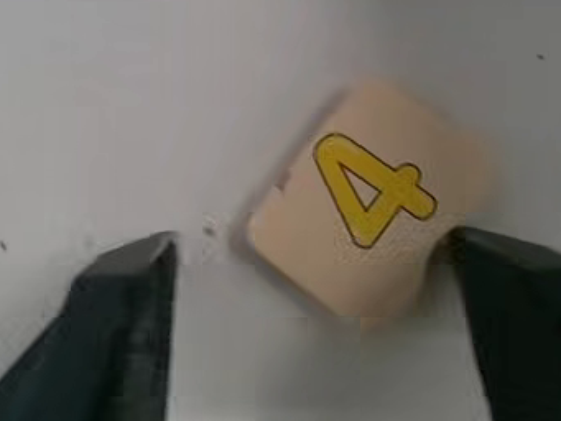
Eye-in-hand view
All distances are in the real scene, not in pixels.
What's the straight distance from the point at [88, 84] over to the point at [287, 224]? 4.1 centimeters
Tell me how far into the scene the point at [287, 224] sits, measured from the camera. 10.3 centimeters
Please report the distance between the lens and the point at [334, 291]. 10.2 centimeters
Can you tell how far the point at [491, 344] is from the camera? 8.4 centimeters
